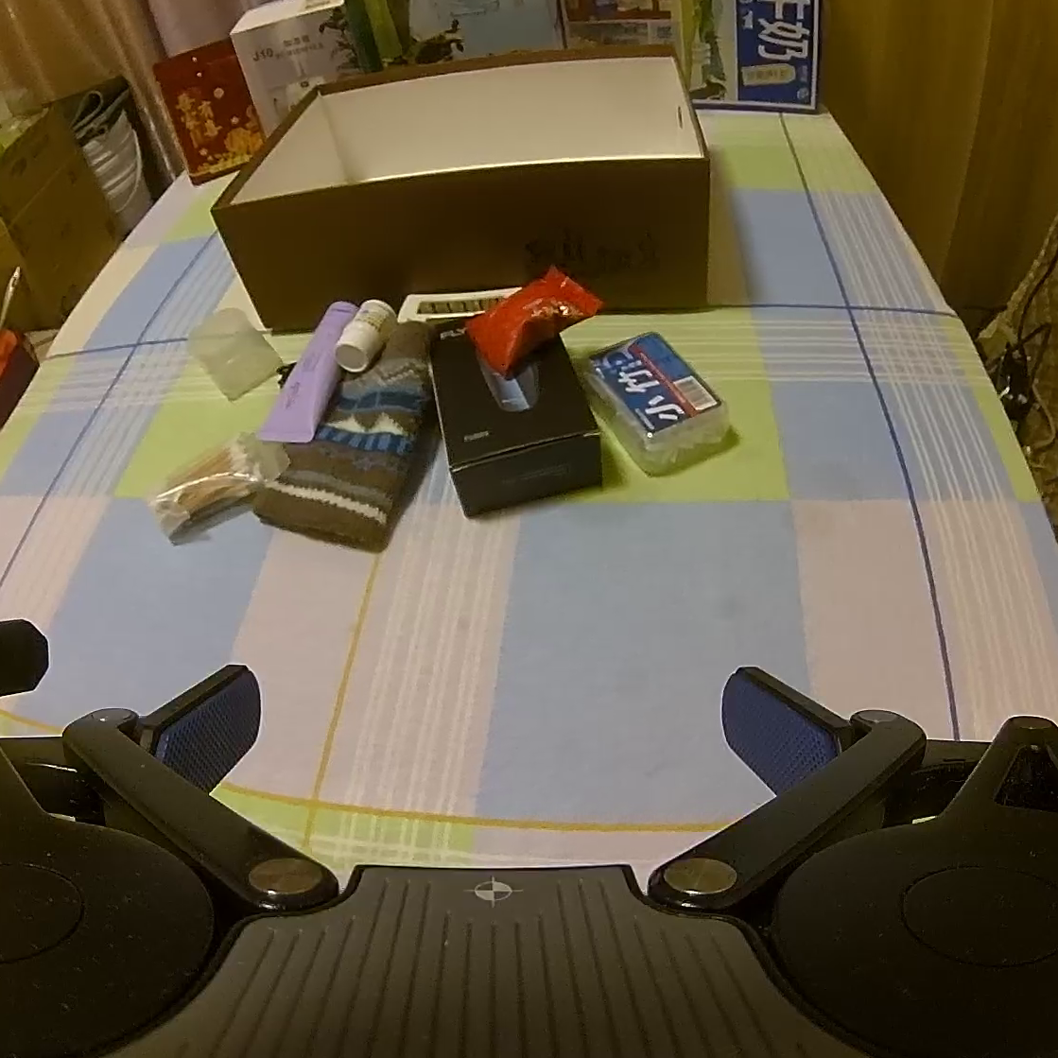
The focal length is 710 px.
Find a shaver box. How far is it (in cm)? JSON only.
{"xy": [522, 435], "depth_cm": 36.3}
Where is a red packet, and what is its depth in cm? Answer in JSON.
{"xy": [548, 303], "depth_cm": 38.6}
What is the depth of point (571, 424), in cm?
36.1
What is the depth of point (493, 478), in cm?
36.9
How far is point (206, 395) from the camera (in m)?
0.505
